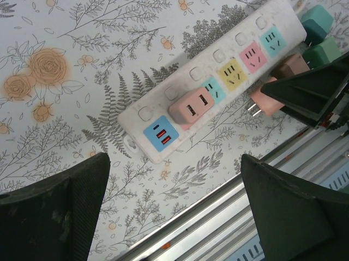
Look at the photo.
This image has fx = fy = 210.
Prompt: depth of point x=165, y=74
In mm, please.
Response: 296 mm

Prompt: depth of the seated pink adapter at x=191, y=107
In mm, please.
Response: 227 mm

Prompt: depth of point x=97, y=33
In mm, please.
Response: 271 mm

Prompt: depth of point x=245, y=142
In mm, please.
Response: 331 mm

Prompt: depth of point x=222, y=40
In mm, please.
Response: 283 mm

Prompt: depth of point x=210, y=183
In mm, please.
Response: 317 mm

